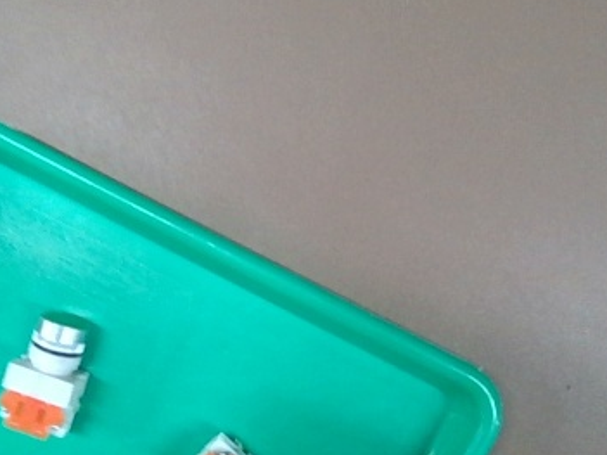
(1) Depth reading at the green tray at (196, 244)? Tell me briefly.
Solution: In camera coordinates, the green tray at (196, 244) has a depth of 34.7 cm.
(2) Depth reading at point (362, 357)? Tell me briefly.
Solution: In camera coordinates, point (362, 357) has a depth of 37.0 cm.
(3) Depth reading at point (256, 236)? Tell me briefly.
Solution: In camera coordinates, point (256, 236) has a depth of 36.7 cm.
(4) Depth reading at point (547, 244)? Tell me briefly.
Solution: In camera coordinates, point (547, 244) has a depth of 37.2 cm.
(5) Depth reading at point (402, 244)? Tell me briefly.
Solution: In camera coordinates, point (402, 244) has a depth of 37.0 cm.
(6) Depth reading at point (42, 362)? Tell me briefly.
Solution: In camera coordinates, point (42, 362) has a depth of 33.8 cm.
